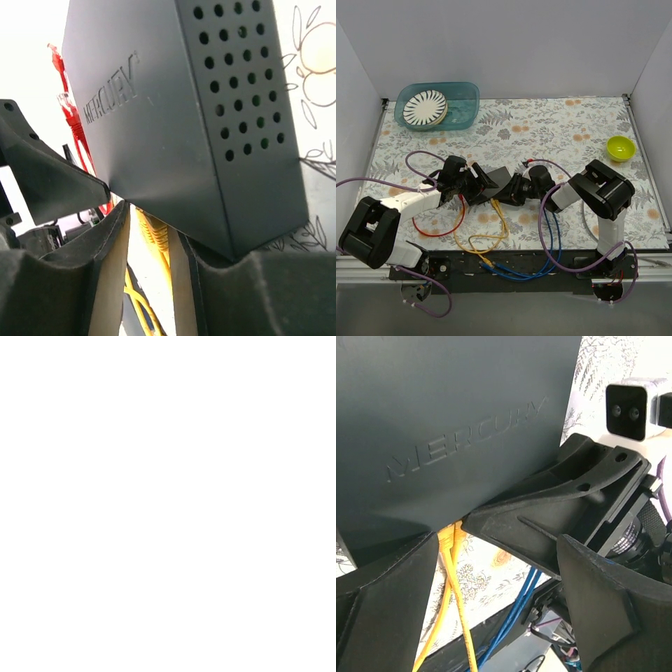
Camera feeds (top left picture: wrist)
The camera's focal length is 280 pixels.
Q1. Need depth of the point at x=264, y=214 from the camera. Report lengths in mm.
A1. 67 millimeters

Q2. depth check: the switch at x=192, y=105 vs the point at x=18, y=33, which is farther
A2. the point at x=18, y=33

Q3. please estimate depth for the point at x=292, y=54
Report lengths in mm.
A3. 64 millimeters

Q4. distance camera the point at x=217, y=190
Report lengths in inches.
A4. 2.5 inches

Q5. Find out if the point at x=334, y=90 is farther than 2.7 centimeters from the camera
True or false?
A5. true

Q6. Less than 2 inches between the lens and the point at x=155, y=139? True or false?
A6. false

